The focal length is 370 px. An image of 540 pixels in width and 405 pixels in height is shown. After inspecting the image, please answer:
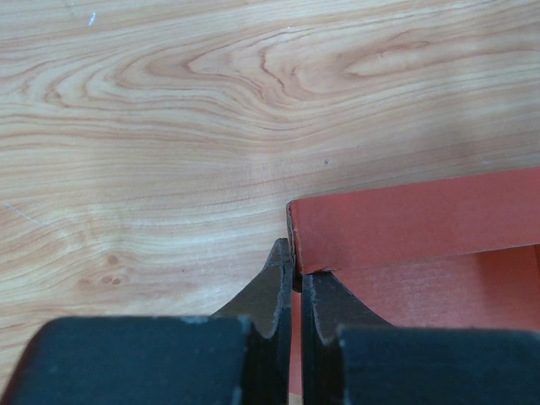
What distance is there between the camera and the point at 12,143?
0.20 metres

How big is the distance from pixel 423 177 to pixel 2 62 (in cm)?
23.1

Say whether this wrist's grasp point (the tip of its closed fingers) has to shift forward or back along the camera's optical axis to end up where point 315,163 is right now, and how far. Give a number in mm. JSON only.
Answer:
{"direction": "forward", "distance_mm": 41}

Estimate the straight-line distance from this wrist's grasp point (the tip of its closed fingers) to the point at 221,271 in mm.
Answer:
59

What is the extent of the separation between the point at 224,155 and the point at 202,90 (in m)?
0.04

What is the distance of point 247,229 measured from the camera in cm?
19.2

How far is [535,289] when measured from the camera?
0.17 meters

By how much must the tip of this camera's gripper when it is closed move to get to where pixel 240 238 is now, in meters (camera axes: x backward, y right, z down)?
(-0.043, -0.026, 0.000)

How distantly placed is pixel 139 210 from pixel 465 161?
0.567ft

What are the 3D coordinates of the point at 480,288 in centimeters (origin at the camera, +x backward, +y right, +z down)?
(-17.6, 10.7, 4.4)

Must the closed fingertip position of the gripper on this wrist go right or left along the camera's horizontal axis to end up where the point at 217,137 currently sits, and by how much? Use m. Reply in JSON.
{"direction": "left", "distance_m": 0.039}

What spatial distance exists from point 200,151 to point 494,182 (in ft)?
0.46

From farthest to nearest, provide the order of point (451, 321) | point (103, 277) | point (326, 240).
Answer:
point (103, 277), point (451, 321), point (326, 240)

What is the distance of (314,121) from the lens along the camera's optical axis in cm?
19.0

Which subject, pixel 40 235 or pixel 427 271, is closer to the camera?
pixel 427 271

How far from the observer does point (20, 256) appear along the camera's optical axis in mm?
202

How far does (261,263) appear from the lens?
19.1cm

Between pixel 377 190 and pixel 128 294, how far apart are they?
0.15 meters

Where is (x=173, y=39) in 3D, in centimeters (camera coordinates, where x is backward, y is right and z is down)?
(-19.8, -5.1, -8.7)

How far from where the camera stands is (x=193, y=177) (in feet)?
0.64

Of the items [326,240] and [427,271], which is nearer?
[326,240]

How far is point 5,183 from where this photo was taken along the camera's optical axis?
20.4 cm

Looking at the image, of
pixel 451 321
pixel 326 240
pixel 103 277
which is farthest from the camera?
pixel 103 277

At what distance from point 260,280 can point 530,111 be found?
0.17m

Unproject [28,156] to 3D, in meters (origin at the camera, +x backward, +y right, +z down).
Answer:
(-0.203, -0.128, -0.024)

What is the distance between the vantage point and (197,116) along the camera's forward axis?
19.6 centimetres
